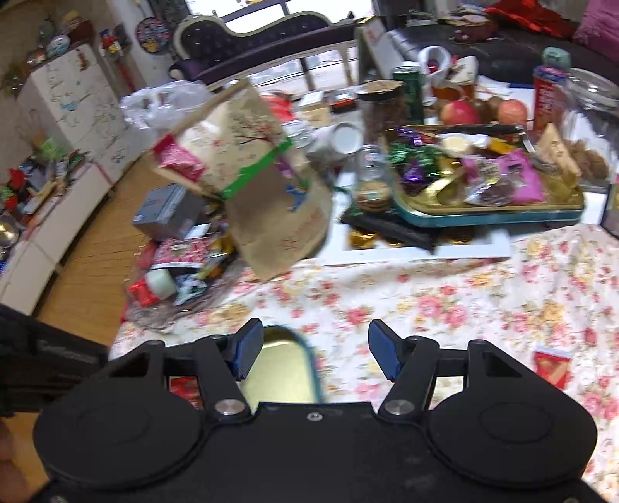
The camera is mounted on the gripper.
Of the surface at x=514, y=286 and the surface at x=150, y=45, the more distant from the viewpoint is the surface at x=150, y=45.
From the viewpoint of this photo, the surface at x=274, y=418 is 5.3 cm away.
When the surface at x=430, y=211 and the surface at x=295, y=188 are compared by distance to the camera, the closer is the surface at x=430, y=211.
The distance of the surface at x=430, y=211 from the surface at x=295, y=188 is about 16.4 cm.
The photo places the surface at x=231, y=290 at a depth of 36.1 cm.
